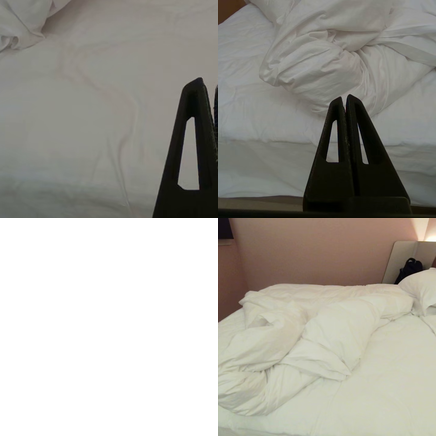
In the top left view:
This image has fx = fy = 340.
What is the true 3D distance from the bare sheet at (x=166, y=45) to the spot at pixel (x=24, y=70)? 22.9cm.
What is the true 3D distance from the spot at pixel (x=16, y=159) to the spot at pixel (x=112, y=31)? 28.9cm.
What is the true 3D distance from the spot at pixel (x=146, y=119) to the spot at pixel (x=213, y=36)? 22.7cm.
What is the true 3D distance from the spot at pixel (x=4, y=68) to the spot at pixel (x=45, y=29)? 11.8cm.
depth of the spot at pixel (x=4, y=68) 57.5cm.
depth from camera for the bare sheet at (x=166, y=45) 56.8cm.
